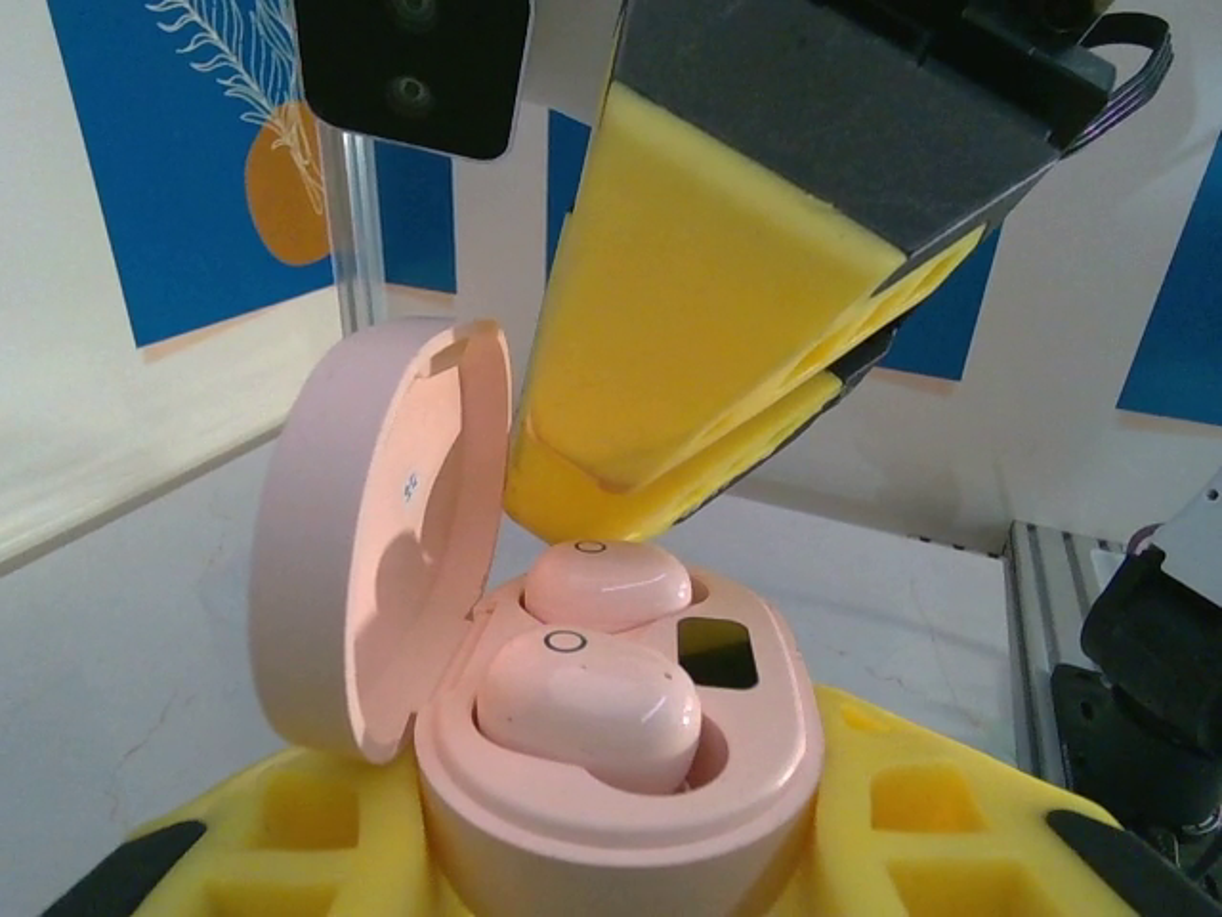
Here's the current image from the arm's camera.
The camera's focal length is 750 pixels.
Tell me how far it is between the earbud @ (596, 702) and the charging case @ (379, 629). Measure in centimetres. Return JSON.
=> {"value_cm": 2.4}
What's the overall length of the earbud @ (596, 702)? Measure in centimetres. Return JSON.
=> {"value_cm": 2.0}
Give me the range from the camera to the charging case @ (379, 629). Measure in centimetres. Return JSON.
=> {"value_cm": 7.4}
